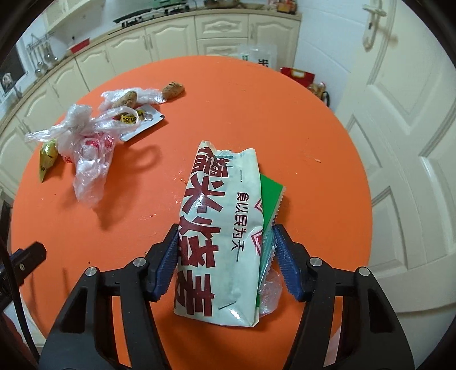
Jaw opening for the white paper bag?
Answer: The white paper bag: about 4.9 cm.
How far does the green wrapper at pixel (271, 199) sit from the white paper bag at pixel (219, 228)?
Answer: approx 4.0 cm
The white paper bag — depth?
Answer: Depth: 10.0 cm.
